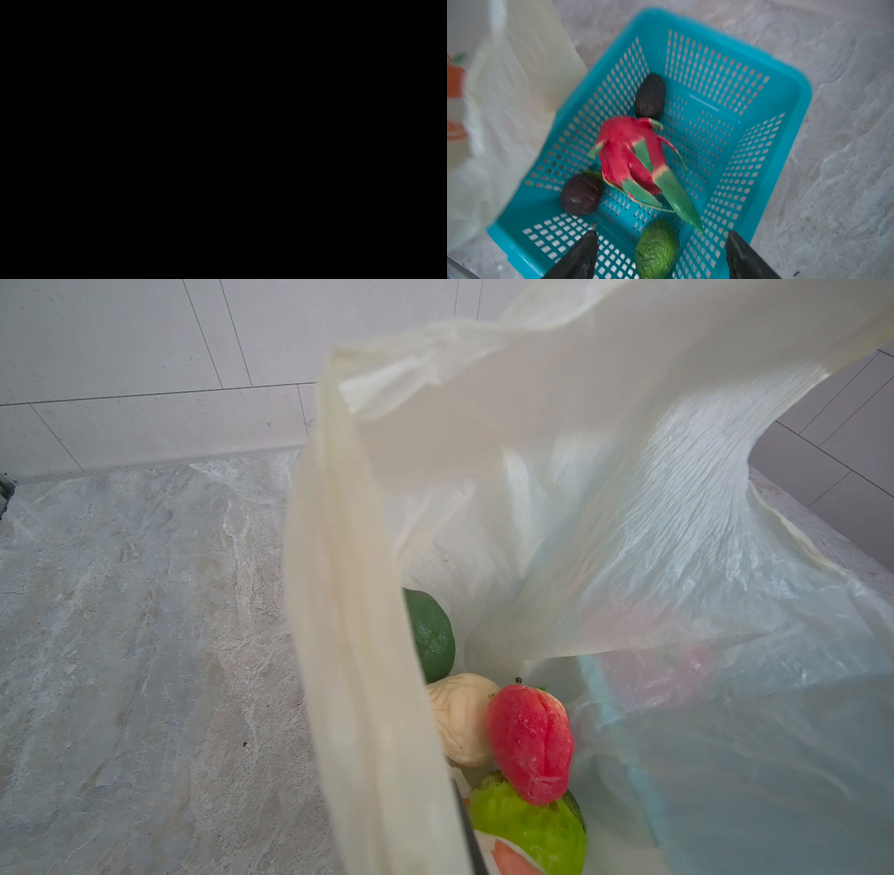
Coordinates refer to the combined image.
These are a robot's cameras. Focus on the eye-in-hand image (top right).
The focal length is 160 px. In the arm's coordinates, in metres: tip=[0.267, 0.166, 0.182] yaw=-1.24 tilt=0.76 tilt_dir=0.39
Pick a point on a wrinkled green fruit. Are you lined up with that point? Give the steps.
Wrinkled green fruit: pixel (657, 245)
Where the gripper would land, going straight down: (670, 212)
Error right in the image ≈ -0.016 m
Error up in the image ≈ -0.036 m
Image right, in the arm's axes = (cos(yaw), sin(yaw)) = (cos(-1.24), sin(-1.24)) = (0.325, -0.946)
Image up, in the arm's axes = (-sin(yaw), cos(yaw)) = (0.946, 0.325)
Move = error right × image right + error up × image up = -0.016 × (0.325, -0.946) + (-0.036) × (0.946, 0.325) = (-0.039, 0.003) m
Goal = tip + move = (0.267, 0.166) + (-0.039, 0.003) = (0.228, 0.169) m
Distance to move = √((-0.039)² + 0.003²) = 0.039 m
Lined up (within 0.02 m)? 0.039 ≥ 0.02, so no
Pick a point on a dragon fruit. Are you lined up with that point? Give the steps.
Dragon fruit: pixel (630, 154)
Where the gripper would land, going straight down: (670, 212)
Error right in the image ≈ -0.046 m
Error up in the image ≈ 0.067 m
Image right, in the arm's axes = (cos(yaw), sin(yaw)) = (cos(-1.24), sin(-1.24)) = (0.325, -0.946)
Image up, in the arm's axes = (-sin(yaw), cos(yaw)) = (0.946, 0.325)
Move = error right × image right + error up × image up = -0.046 × (0.325, -0.946) + 0.067 × (0.946, 0.325) = (0.048, 0.065) m
Goal = tip + move = (0.267, 0.166) + (0.048, 0.065) = (0.315, 0.231) m
Distance to move = √(0.048² + 0.065²) = 0.081 m
Lined up (within 0.02 m)? 0.081 ≥ 0.02, so no
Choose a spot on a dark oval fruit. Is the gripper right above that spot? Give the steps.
Dark oval fruit: pixel (651, 96)
Where the gripper would land, going straight down: (670, 212)
Error right in the image ≈ -0.030 m
Error up in the image ≈ 0.167 m
Image right, in the arm's axes = (cos(yaw), sin(yaw)) = (cos(-1.24), sin(-1.24)) = (0.325, -0.946)
Image up, in the arm's axes = (-sin(yaw), cos(yaw)) = (0.946, 0.325)
Move = error right × image right + error up × image up = -0.030 × (0.325, -0.946) + 0.167 × (0.946, 0.325) = (0.148, 0.083) m
Goal = tip + move = (0.267, 0.166) + (0.148, 0.083) = (0.415, 0.249) m
Distance to move = √(0.148² + 0.083²) = 0.170 m
Lined up (within 0.02 m)? 0.170 ≥ 0.02, so no
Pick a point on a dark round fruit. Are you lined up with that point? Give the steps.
Dark round fruit: pixel (581, 194)
Where the gripper would land, going straight down: (670, 212)
Error right in the image ≈ -0.124 m
Error up in the image ≈ 0.023 m
Image right, in the arm's axes = (cos(yaw), sin(yaw)) = (cos(-1.24), sin(-1.24)) = (0.325, -0.946)
Image up, in the arm's axes = (-sin(yaw), cos(yaw)) = (0.946, 0.325)
Move = error right × image right + error up × image up = -0.124 × (0.325, -0.946) + 0.023 × (0.946, 0.325) = (-0.019, 0.125) m
Goal = tip + move = (0.267, 0.166) + (-0.019, 0.125) = (0.248, 0.291) m
Distance to move = √((-0.019)² + 0.125²) = 0.126 m
Lined up (within 0.02 m)? 0.126 ≥ 0.02, so no
